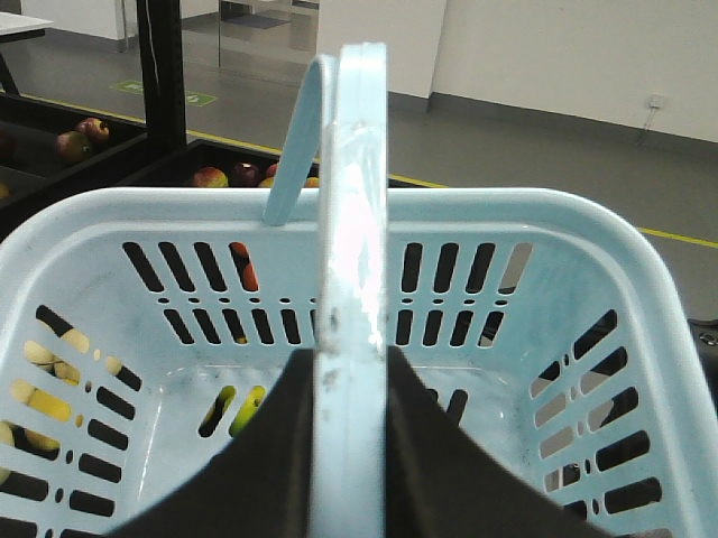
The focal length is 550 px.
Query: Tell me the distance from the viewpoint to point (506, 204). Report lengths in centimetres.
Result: About 23.7 centimetres.
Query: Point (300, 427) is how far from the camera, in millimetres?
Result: About 86 millimetres.
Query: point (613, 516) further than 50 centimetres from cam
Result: Nope.
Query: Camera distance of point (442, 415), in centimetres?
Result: About 8.7 centimetres.
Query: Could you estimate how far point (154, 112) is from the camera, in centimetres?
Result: About 124.7 centimetres.
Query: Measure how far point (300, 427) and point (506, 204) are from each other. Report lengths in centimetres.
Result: About 17.4 centimetres.
